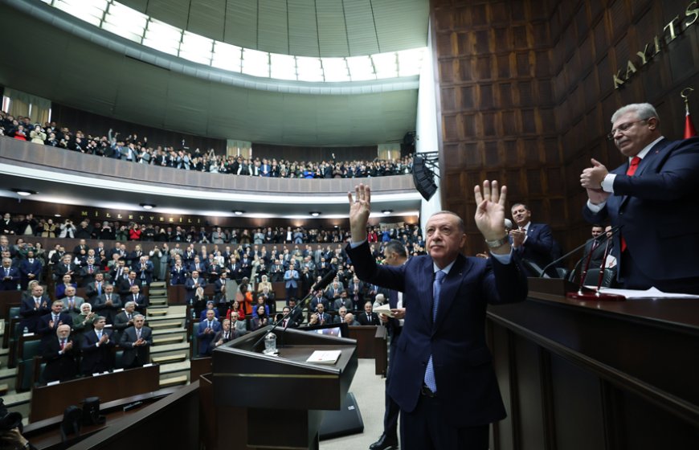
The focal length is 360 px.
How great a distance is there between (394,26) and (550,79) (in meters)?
6.62

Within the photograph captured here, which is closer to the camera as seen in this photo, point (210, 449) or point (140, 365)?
point (210, 449)

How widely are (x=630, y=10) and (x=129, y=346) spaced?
8203 millimetres

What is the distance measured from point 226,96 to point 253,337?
14.9 meters

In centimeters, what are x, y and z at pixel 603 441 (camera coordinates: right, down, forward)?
(75, 64, 106)

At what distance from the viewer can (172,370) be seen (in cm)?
584

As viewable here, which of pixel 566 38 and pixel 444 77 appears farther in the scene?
pixel 444 77

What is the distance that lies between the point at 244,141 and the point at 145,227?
609 cm

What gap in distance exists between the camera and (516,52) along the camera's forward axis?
7.22 meters

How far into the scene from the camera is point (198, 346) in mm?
5883

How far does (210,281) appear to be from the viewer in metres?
10.1

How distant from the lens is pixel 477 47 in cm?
750

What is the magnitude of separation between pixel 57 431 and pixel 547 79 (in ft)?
28.4

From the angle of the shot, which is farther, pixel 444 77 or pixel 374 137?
pixel 374 137

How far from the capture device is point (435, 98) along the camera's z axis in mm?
8117

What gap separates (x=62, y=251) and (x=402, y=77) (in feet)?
41.0

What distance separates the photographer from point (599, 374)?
0.99 m

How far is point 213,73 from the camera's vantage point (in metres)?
13.8

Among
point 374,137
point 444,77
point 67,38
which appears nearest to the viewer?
point 444,77

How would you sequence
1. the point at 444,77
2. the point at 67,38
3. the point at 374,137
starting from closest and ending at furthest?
the point at 444,77 → the point at 67,38 → the point at 374,137

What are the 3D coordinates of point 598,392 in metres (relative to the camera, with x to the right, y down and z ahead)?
(0.76, 0.51, 1.10)

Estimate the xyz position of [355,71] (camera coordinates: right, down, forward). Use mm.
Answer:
(246, -6276, 14578)

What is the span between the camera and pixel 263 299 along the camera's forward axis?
26.4ft
